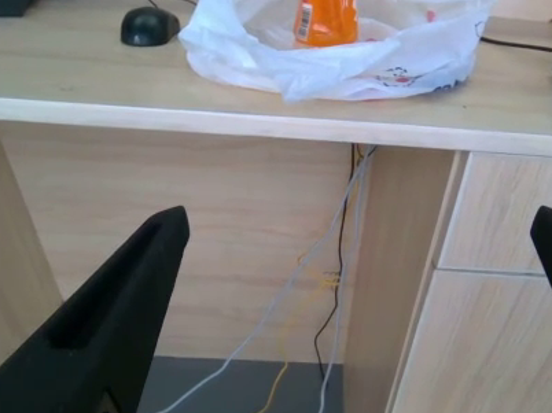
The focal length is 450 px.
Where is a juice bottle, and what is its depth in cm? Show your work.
Position in the image: (326, 24)
Opposite edges: (297, 15), (356, 15)
Size in the image = 356 - 297 = 59 px
Actual size ≈ 6.1 cm
Distance from the camera = focal length * actual size / size in the image = 450 * 6.1 / 59 = 46.5 cm
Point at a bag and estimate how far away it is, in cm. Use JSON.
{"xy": [408, 59], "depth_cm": 38.5}
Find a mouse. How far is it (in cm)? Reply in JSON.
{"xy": [148, 26], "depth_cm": 49.1}
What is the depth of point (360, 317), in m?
0.932
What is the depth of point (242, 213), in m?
0.973
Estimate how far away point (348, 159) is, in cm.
88.3
